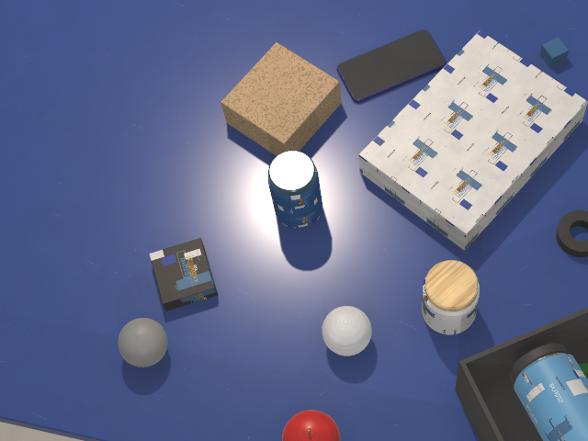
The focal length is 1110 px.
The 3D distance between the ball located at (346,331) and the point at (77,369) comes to 0.4m.
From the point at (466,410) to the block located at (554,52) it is 0.6m.
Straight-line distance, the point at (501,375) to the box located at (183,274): 0.5m.
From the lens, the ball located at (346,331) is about 1.4m away.
